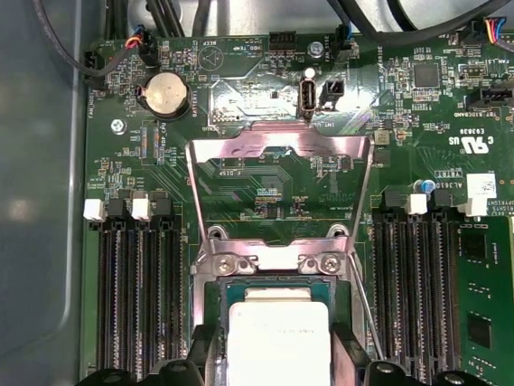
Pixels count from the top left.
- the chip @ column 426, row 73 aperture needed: 0.011 m
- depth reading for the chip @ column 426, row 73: 0.168 m
